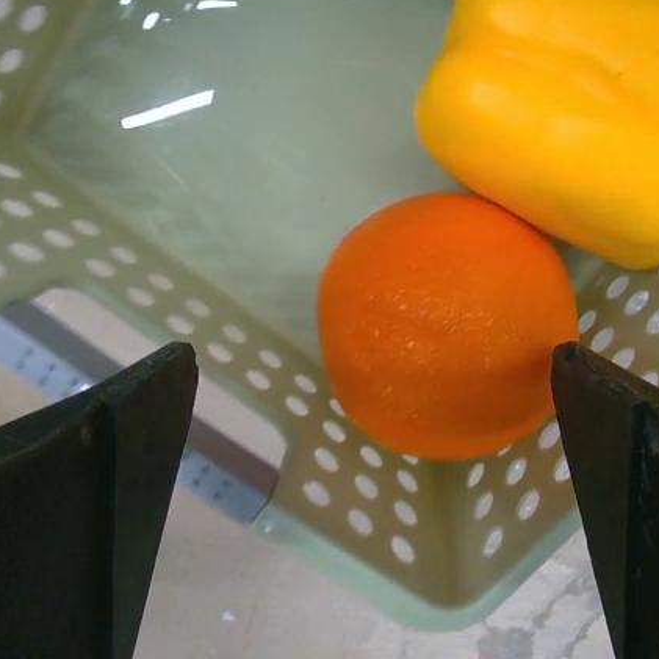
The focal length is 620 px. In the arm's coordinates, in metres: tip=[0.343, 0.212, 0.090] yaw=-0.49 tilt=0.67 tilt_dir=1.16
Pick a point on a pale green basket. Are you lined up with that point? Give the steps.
Pale green basket: at (28, 32)
Going straight down, the gripper lands at: (376, 346)
Offset right in the image ~ -0.105 m
Offset up in the image ~ 0.084 m
Image right, in the arm's axes = (cos(yaw), sin(yaw)) = (cos(-0.49), sin(-0.49)) = (0.882, -0.471)
Image up, in the arm's axes = (-sin(yaw), cos(yaw)) = (0.471, 0.882)
Move = offset right * image right + offset up * image up = -0.105 * (0.882, -0.471) + 0.084 * (0.471, 0.882) = (-0.053, 0.124) m
New position = tip + move = (0.343, 0.212) + (-0.053, 0.124) = (0.290, 0.336) m
Length of the move = sqrt((-0.053)**2 + 0.124**2) = 0.135 m
Lined up (within 0.02 m)? 0.135 >= 0.02, so no
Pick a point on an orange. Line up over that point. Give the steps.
Orange: at (450, 302)
Going straight down, the gripper lands at: (376, 346)
Offset right in the image ~ 0.019 m
Offset up in the image ~ 0.011 m
Image right, in the arm's axes = (cos(yaw), sin(yaw)) = (cos(-0.49), sin(-0.49)) = (0.882, -0.471)
Image up, in the arm's axes = (-sin(yaw), cos(yaw)) = (0.471, 0.882)
Move = offset right * image right + offset up * image up = 0.019 * (0.882, -0.471) + 0.011 * (0.471, 0.882) = (0.022, 0.001) m
New position = tip + move = (0.343, 0.212) + (0.022, 0.001) = (0.365, 0.213) m
Length of the move = sqrt(0.022**2 + 0.001**2) = 0.022 m
Lined up before moving (within 0.02 m)? 0.022 >= 0.02, so no
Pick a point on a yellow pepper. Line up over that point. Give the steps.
Yellow pepper: at (592, 96)
Going straight down, the gripper lands at: (376, 346)
Offset right in the image ~ 0.051 m
Offset up in the image ~ 0.060 m
Image right, in the arm's axes = (cos(yaw), sin(yaw)) = (cos(-0.49), sin(-0.49)) = (0.882, -0.471)
Image up, in the arm's axes = (-sin(yaw), cos(yaw)) = (0.471, 0.882)
Move = offset right * image right + offset up * image up = 0.051 * (0.882, -0.471) + 0.060 * (0.471, 0.882) = (0.073, 0.029) m
New position = tip + move = (0.343, 0.212) + (0.073, 0.029) = (0.416, 0.241) m
Length of the move = sqrt(0.073**2 + 0.029**2) = 0.079 m
Lined up before moving (within 0.02 m)? 0.079 >= 0.02, so no
